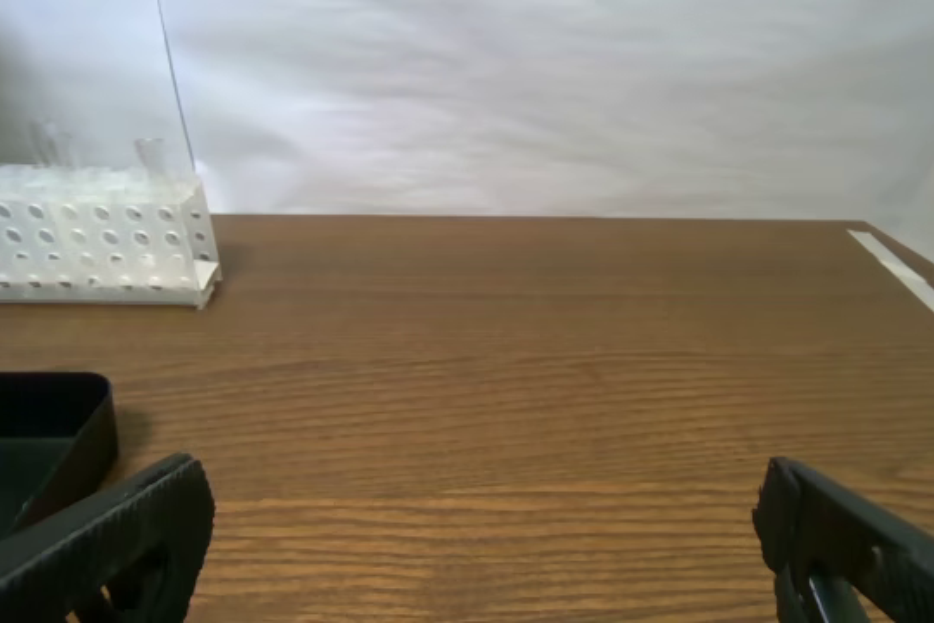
TCP lateral offset to the tray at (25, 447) (centimetres; use signs: + is right)	-26.9
